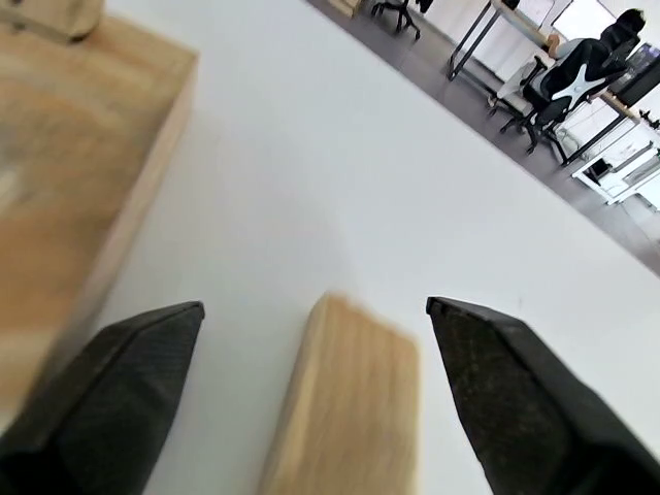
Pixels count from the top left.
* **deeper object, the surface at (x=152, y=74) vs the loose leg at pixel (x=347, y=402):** the surface at (x=152, y=74)
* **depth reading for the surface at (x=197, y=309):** 8.9 cm
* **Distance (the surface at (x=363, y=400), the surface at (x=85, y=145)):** 13.2 cm
